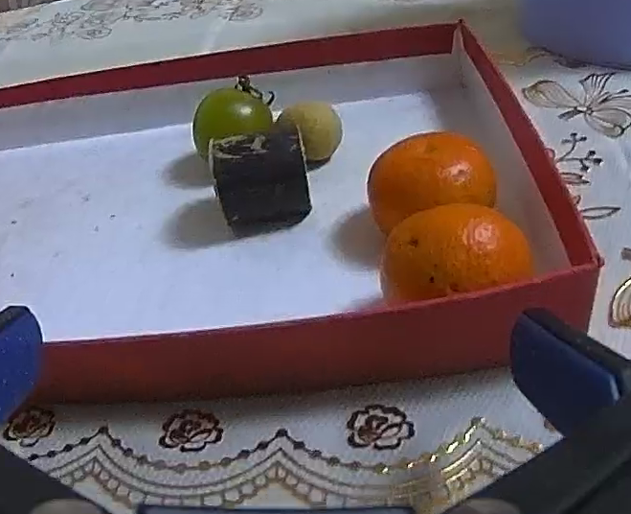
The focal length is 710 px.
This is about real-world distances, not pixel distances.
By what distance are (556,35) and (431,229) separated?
229 mm

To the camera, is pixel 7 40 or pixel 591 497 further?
pixel 7 40

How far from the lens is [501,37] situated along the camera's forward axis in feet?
1.312

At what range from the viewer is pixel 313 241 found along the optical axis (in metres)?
0.265

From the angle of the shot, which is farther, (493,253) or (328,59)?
(328,59)

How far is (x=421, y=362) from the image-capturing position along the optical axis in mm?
197

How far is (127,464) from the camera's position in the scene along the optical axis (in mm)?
194

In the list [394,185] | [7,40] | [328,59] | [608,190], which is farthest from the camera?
[7,40]

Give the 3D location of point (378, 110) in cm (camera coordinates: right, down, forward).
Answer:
(3.1, -7.0, 33.8)

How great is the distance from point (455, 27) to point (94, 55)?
27.5 cm

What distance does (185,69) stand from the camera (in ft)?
1.130

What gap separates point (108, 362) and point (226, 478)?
46 millimetres

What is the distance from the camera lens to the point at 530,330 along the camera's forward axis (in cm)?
12.0

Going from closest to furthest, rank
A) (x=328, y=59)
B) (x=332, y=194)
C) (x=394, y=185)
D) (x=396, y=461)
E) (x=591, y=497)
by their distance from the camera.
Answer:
1. (x=591, y=497)
2. (x=396, y=461)
3. (x=394, y=185)
4. (x=332, y=194)
5. (x=328, y=59)

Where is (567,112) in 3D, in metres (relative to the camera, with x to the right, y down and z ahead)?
(0.119, -0.064, 0.316)

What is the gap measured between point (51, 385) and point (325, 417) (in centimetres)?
8.2

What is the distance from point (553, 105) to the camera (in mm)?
325

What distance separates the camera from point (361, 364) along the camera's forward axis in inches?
7.72

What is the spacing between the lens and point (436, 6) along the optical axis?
1.517 feet

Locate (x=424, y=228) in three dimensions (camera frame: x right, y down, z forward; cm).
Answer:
(3.0, -0.8, 19.9)

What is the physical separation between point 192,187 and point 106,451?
0.462 feet

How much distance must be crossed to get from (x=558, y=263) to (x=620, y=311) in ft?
0.089
